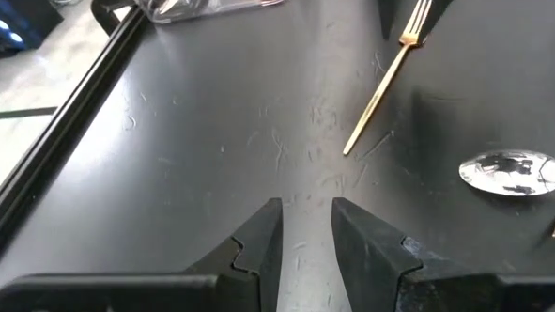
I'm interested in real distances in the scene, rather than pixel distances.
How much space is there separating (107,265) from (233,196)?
116mm

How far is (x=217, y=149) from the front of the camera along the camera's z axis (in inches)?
11.10

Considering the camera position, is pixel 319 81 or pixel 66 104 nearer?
pixel 319 81

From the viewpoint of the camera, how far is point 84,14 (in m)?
2.78

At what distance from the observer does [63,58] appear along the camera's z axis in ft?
7.88

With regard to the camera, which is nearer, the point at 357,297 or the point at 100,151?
the point at 357,297

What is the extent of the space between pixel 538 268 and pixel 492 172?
61 millimetres

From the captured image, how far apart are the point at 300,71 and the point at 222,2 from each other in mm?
202

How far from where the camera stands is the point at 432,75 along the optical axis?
0.854ft

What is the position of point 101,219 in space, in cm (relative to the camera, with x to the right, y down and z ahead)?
(-15.9, 5.7, 27.4)

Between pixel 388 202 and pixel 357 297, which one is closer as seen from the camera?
pixel 357 297

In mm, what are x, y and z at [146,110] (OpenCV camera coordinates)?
(-148, -52, 346)

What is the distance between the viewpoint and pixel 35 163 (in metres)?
0.33

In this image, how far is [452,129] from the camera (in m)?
0.23

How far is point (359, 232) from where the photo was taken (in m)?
0.08

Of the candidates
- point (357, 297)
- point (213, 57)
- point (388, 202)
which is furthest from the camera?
point (213, 57)

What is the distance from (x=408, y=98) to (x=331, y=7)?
0.560 feet

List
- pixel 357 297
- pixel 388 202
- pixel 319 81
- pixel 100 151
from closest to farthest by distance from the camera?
pixel 357 297 < pixel 388 202 < pixel 319 81 < pixel 100 151

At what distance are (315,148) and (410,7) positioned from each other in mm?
198

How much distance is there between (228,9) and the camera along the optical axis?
421mm

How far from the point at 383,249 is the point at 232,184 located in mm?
197

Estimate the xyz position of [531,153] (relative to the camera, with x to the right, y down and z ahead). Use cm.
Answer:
(16.8, -0.2, 19.7)

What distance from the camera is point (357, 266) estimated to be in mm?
80
